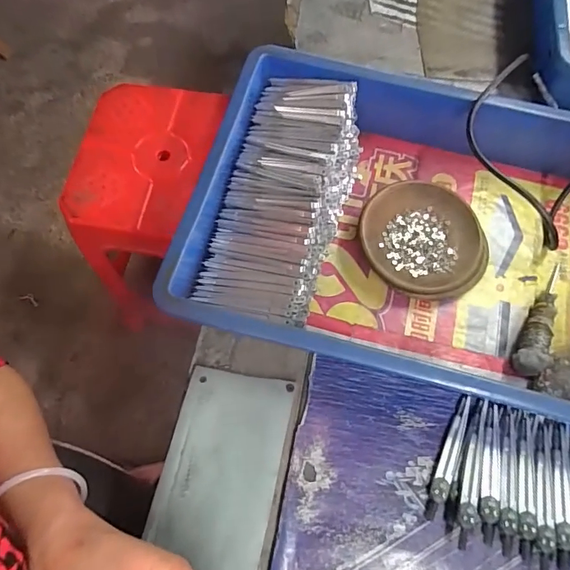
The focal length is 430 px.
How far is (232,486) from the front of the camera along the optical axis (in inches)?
13.93

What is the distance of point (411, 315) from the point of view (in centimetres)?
40.8

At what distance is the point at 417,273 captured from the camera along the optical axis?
1.312ft

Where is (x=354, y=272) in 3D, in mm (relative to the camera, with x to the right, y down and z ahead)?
(68, -12, 421)

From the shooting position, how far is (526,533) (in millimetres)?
331

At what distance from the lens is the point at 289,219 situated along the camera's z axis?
0.367 m

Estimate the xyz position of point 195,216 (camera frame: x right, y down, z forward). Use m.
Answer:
(-0.076, -0.058, 0.364)

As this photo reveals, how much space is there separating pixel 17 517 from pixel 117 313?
756 mm

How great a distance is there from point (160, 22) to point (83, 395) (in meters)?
1.126

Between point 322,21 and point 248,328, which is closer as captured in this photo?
point 248,328

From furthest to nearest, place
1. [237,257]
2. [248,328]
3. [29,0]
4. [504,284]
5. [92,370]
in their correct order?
[29,0]
[92,370]
[504,284]
[237,257]
[248,328]

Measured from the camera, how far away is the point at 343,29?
546 millimetres

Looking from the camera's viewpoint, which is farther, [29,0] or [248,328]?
[29,0]

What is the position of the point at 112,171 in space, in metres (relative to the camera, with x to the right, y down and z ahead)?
(-0.264, -0.174, 0.656)

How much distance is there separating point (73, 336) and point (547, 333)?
0.979 metres

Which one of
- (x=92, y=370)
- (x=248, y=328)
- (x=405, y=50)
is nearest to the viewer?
(x=248, y=328)

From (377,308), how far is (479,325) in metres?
0.096

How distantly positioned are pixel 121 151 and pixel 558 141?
58.7 centimetres

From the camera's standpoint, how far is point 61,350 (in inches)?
39.80

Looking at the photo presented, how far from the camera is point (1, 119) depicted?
123.3 centimetres

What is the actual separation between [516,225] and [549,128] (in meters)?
0.096

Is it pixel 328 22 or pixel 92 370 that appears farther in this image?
pixel 92 370

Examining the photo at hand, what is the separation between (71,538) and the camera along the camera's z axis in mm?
279
